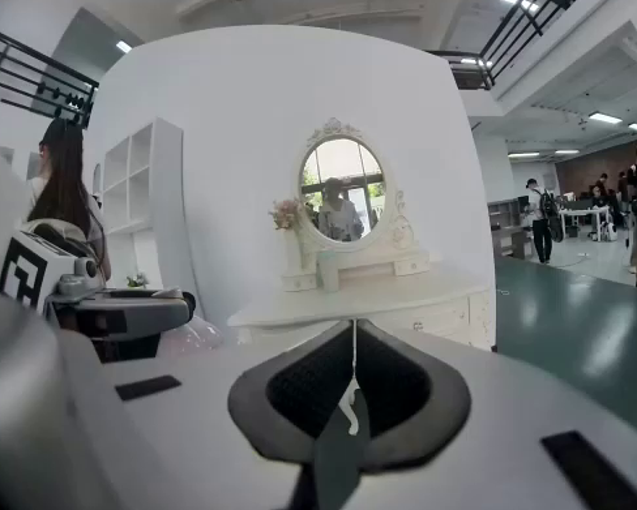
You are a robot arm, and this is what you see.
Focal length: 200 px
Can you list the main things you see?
Gripper, vanity table, mirror, flowers, white shelves, railings, people

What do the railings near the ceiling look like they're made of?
They look like they're made of black-painted metal.

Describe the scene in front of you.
A white dressing table with an ornate mirror stands against a white partition, with white shelves to its left. A person with long dark hair is at the left beside some equipment, and more people are in an open, office-like area at the right. Your gripper is at the bottom of the view, holding up a thin object with a white tip.

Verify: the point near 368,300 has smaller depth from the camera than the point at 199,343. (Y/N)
N

